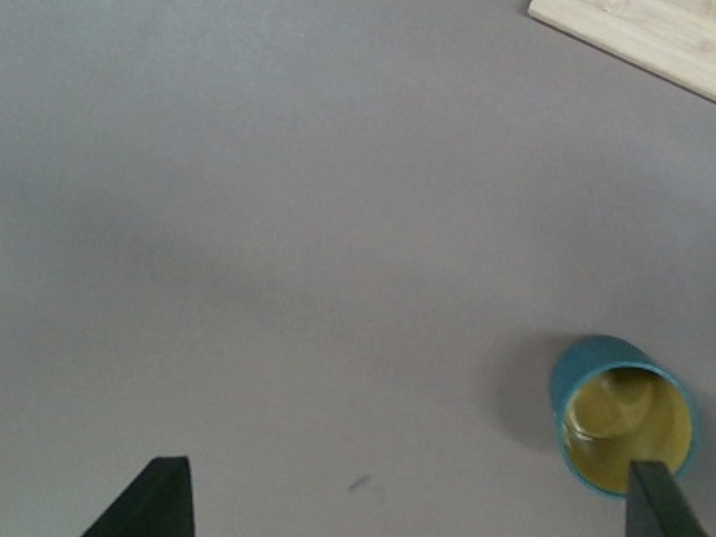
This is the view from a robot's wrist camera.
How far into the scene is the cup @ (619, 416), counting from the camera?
51.3 cm.
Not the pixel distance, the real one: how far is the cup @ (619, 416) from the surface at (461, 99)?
25.2 cm.
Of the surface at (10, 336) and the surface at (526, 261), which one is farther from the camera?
The surface at (10, 336).
